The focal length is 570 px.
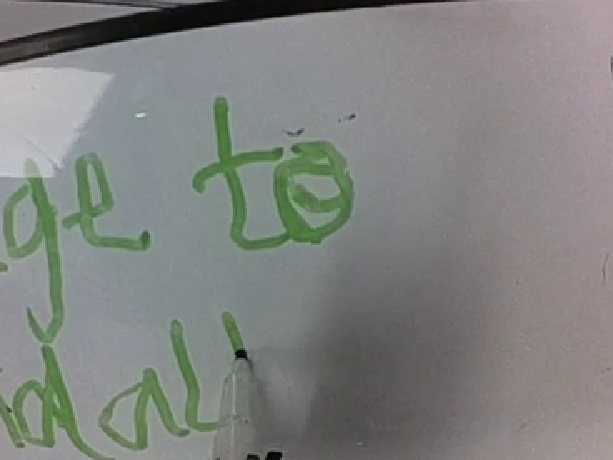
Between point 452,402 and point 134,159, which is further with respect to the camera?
point 452,402

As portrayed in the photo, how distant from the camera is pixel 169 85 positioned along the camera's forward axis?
122 millimetres

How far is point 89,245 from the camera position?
129mm

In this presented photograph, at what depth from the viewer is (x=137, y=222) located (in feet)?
0.424

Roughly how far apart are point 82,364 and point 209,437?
0.040 meters

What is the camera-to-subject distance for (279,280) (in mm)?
138

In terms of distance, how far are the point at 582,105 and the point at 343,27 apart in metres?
0.068

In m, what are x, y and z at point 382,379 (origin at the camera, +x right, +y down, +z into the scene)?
(0.021, 0.040, 0.150)

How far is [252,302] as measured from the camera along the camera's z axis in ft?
0.455

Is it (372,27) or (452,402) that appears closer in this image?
(372,27)

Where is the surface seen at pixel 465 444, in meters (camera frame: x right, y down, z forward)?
(0.049, 0.064, 0.162)

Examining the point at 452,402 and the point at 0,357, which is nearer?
the point at 0,357

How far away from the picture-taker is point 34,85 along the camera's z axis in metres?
0.117

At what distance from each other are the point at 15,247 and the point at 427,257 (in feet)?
0.334

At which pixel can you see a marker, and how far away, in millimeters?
(239,445), 102 millimeters

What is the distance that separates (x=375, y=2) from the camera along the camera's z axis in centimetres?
12.5

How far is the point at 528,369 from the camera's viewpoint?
0.518 ft
